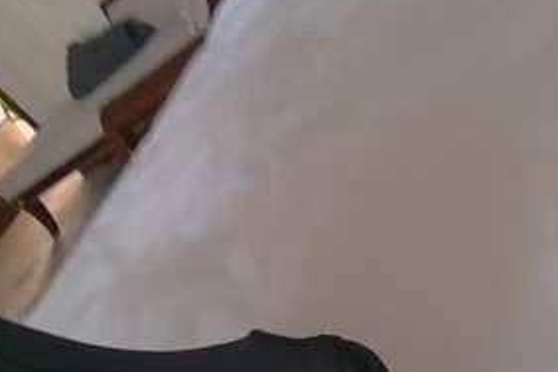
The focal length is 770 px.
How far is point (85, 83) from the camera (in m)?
3.547
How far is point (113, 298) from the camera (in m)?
0.656
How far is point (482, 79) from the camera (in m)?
0.501
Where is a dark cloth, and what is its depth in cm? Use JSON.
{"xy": [95, 58], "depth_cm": 349.4}
